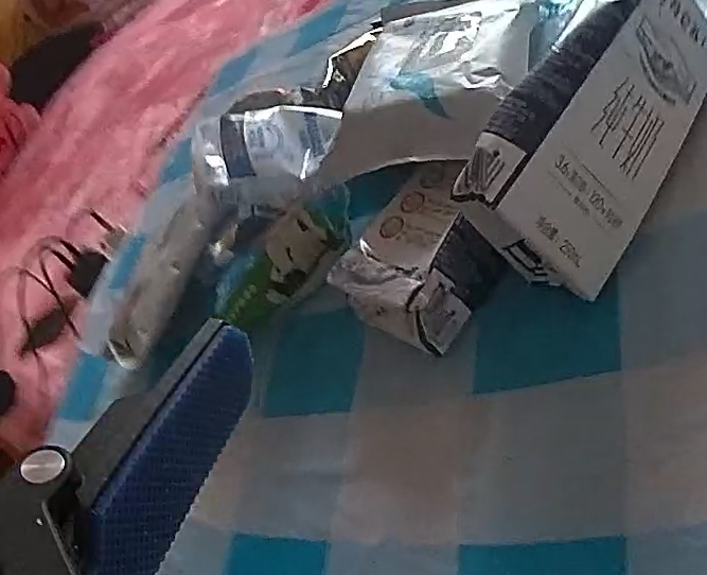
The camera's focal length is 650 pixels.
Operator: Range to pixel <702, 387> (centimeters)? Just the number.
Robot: 17.5
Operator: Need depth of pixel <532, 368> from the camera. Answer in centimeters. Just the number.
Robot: 22.0
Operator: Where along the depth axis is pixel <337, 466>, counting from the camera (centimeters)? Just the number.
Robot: 25.4
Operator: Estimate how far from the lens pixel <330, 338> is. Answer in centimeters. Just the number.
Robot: 29.7
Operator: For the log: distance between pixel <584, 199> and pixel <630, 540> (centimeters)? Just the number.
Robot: 11.0
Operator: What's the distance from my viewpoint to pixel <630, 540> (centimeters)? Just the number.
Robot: 16.6
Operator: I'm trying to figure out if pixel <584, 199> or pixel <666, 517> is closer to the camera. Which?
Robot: pixel <666, 517>
